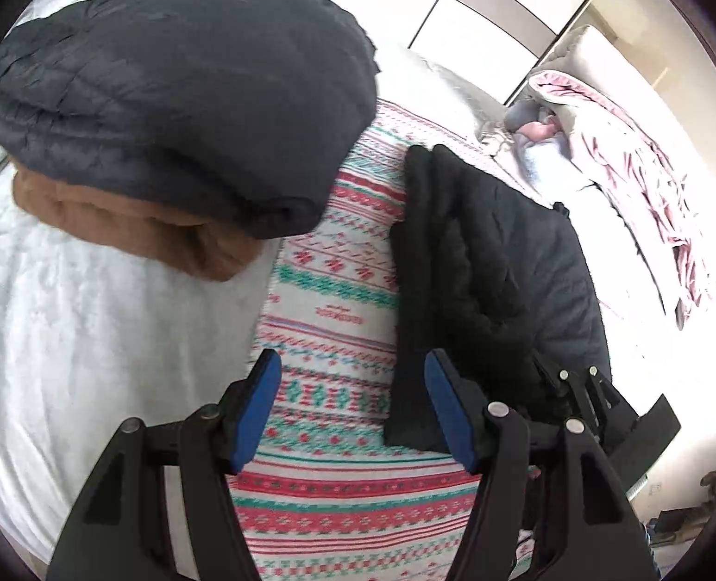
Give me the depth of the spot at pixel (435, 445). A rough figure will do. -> About 7 in
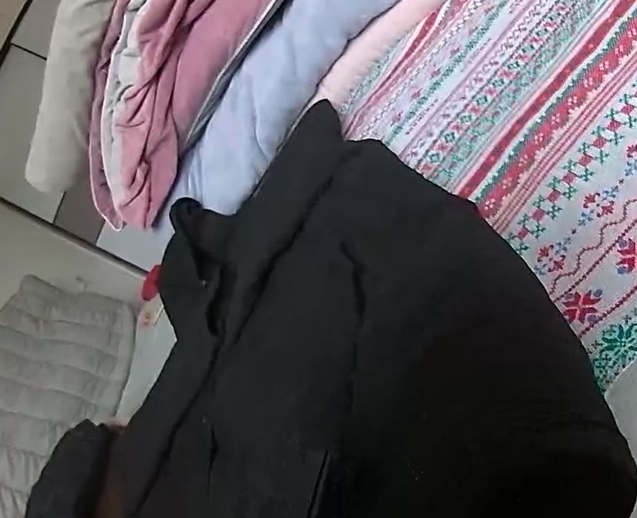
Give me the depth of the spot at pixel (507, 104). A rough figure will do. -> About 11 in
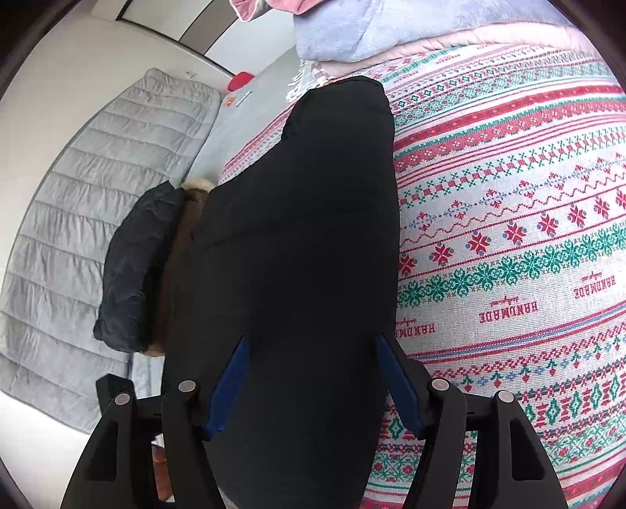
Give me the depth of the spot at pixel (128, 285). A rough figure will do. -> About 14 in
